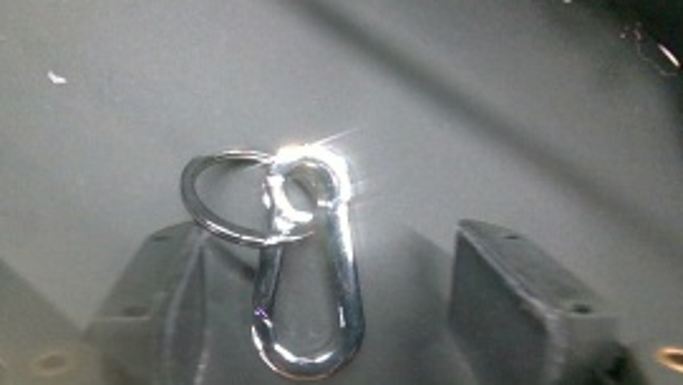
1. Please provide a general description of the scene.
A shiny silver carabiner with a metal ring attached lies on a plain grey surface. Two dark gripper jaws extend from the lower part of the view on either side of it. Bright glints appear on the metal, and a dark shadow band crosses the upper right of the surface.
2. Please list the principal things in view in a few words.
Carabiner, metal ring, two gripper jaws, grey surface
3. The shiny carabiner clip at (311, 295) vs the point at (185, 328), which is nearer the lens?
The point at (185, 328)
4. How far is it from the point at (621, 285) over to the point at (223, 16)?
4.2 inches
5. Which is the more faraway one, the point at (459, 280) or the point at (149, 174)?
The point at (149, 174)
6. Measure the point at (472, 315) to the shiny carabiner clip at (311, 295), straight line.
1.5 inches
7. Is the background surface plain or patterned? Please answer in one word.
Plain
